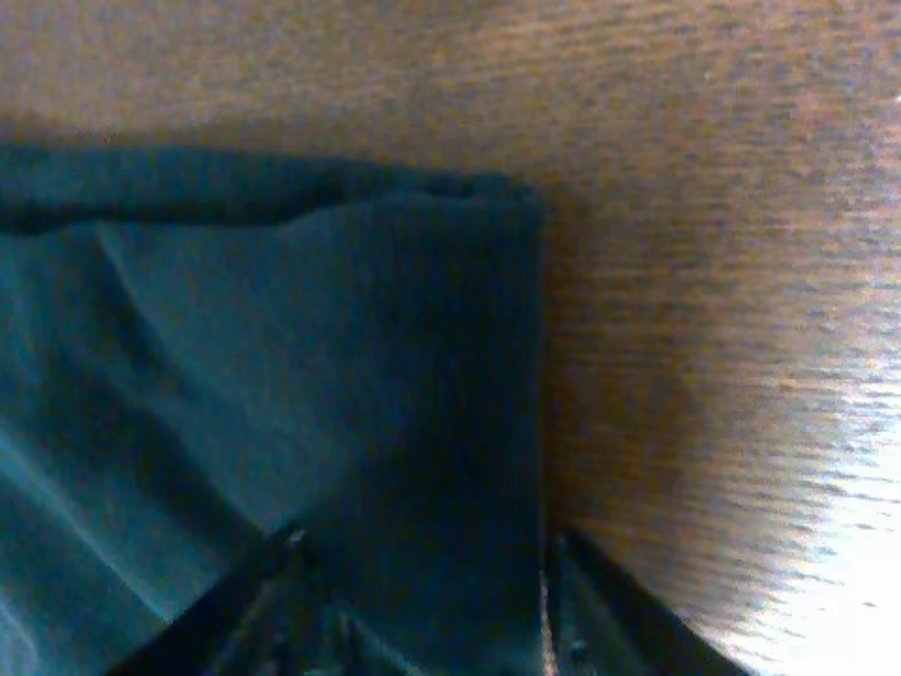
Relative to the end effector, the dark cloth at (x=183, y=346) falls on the left.
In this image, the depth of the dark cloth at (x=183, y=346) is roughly 10.6 cm.
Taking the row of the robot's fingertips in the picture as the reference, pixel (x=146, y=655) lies below it.
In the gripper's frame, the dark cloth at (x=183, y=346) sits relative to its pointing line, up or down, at 2.6 cm up.
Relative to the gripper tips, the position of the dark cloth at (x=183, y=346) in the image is higher.
